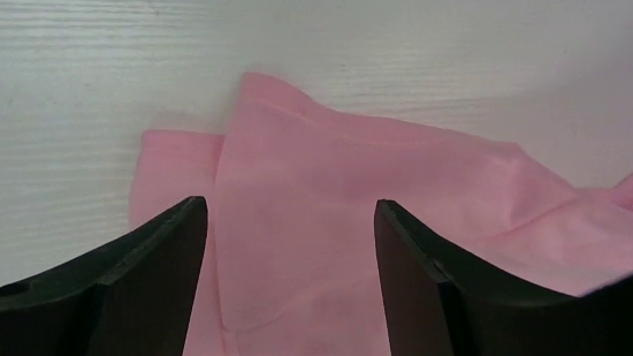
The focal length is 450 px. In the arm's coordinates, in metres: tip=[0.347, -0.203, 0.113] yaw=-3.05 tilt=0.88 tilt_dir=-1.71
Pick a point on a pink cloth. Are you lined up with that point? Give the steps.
Pink cloth: pixel (288, 346)
Spot straight below the gripper: (248, 183)
Gap right in the image ~ 0.023 m
Gap up in the image ~ -0.090 m
Image right, in the arm's axes = (cos(yaw), sin(yaw)) = (cos(-3.05), sin(-3.05)) = (-0.996, -0.091)
Image up, in the arm's axes = (-sin(yaw), cos(yaw)) = (0.091, -0.996)
Move = gap right * image right + gap up * image up = 0.023 * (-0.996, -0.091) + (-0.090) * (0.091, -0.996) = (-0.031, 0.088) m
New position = tip + move = (0.347, -0.203) + (-0.031, 0.088) = (0.316, -0.115) m
Length of the move = sqrt((-0.031)**2 + 0.088**2) = 0.093 m
Lined up (within 0.02 m)? 0.093 >= 0.02, so no
